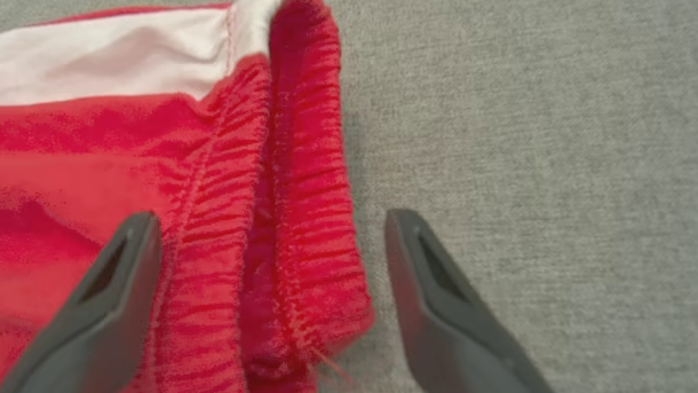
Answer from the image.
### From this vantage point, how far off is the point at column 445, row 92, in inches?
6.5 inches

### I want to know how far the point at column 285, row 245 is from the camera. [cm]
12.6 centimetres

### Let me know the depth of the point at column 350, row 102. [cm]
16.8 centimetres

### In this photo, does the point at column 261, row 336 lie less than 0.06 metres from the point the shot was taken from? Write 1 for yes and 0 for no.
0

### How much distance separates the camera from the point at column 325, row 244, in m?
0.125 metres

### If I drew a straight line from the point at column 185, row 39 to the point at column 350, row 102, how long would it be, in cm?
5.3 centimetres

